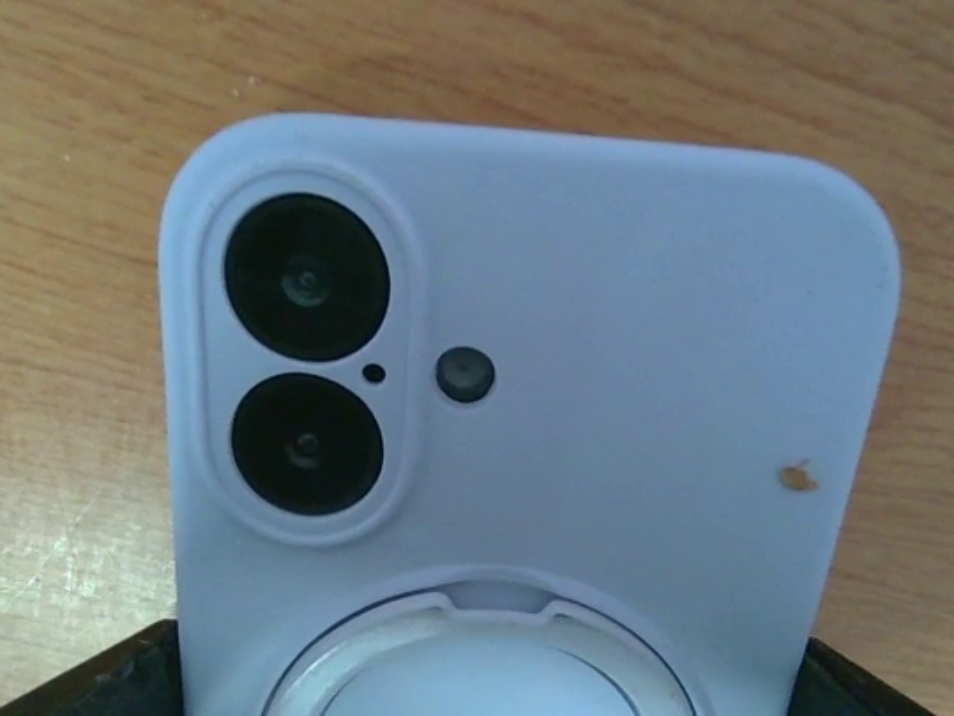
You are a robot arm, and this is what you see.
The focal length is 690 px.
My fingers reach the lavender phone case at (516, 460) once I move 0.2cm right, 3.6cm up and 0.6cm back.
